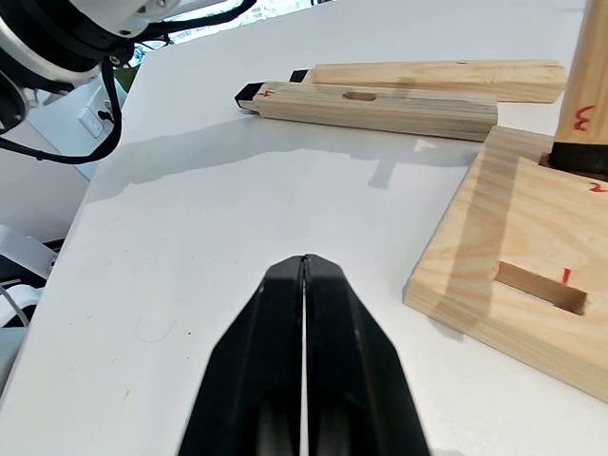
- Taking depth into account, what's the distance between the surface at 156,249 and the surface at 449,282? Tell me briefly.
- Around 215 mm.
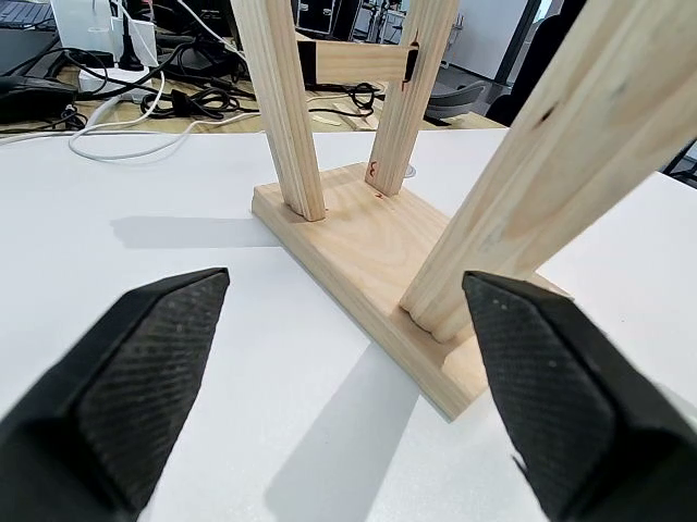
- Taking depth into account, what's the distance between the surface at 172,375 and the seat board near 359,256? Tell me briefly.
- Around 186 mm.
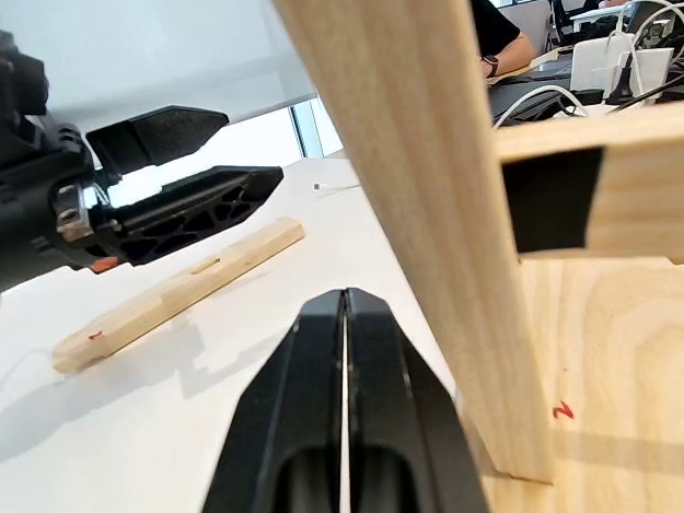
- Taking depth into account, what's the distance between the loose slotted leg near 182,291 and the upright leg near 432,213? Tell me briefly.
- Around 287 mm.
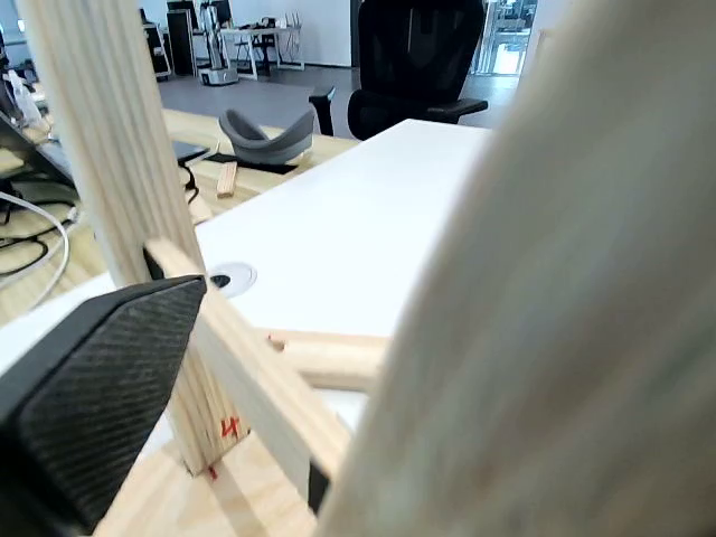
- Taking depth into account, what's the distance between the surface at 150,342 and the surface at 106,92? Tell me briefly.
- Around 98 mm.
